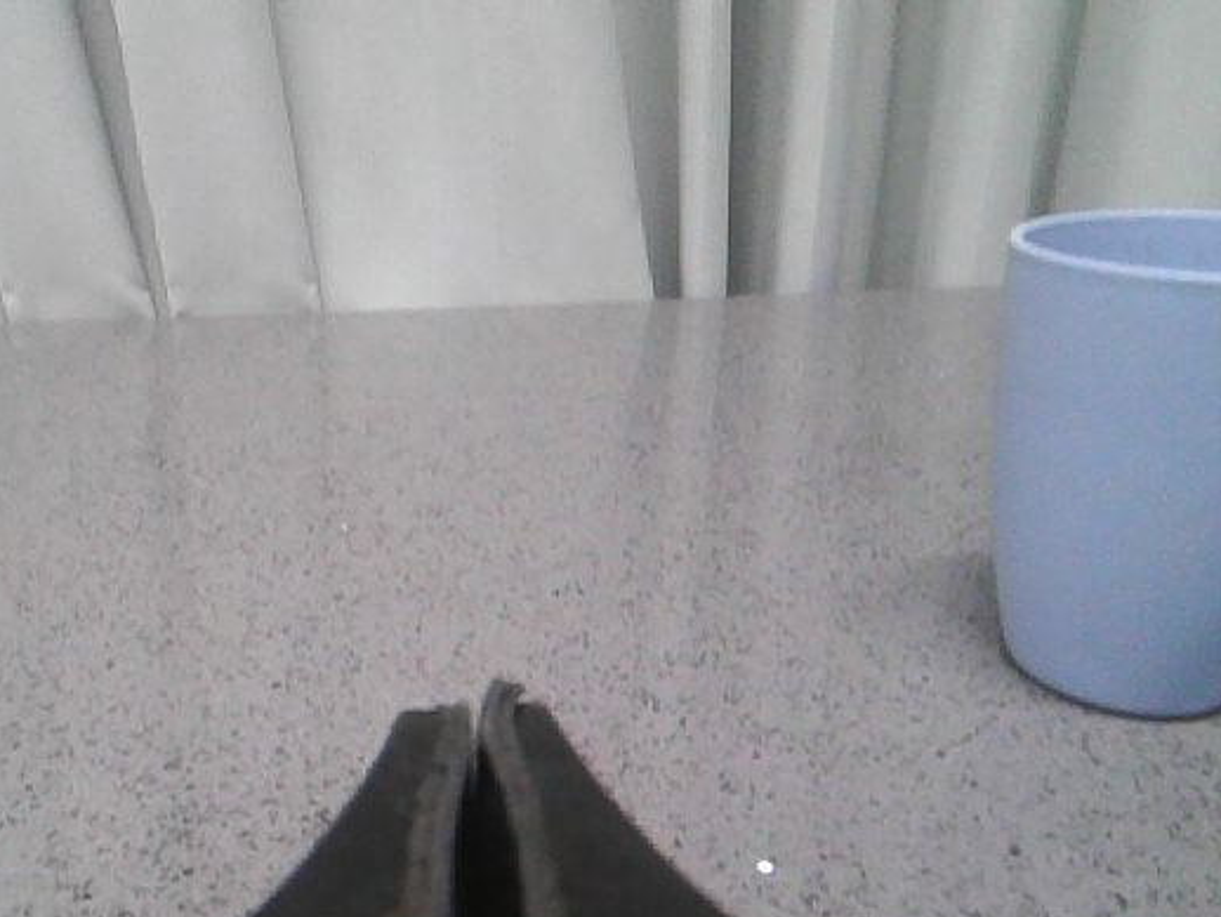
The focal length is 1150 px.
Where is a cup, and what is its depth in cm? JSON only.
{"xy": [1111, 387], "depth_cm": 23.9}
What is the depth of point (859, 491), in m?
0.403
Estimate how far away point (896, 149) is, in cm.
68.2
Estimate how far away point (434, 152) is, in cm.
64.2
